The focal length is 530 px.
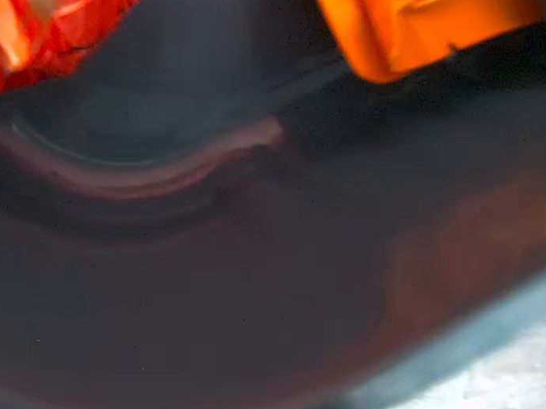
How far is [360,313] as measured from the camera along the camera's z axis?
0.218ft

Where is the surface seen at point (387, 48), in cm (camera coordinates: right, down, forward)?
(1.9, -2.6, 9.7)

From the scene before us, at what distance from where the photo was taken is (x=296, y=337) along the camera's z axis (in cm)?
6.4

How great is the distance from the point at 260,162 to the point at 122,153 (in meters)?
0.03

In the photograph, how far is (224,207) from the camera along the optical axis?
3.83 inches

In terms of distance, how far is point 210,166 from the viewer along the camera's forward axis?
0.11m

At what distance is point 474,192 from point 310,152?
34mm

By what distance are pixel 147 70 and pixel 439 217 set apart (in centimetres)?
5.9

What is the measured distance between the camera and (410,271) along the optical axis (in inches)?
2.79

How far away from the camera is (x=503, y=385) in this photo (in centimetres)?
16.5

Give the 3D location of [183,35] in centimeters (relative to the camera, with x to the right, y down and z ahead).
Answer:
(-1.9, -3.3, 10.5)

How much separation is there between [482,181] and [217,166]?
47 mm

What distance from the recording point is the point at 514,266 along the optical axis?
68 millimetres

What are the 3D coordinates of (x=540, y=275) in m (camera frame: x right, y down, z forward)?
(0.028, 0.007, 0.066)

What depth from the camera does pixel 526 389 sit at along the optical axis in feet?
0.55

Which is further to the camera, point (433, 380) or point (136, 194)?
point (136, 194)

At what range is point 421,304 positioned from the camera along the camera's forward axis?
66 mm

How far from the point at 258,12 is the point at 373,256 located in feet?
0.19
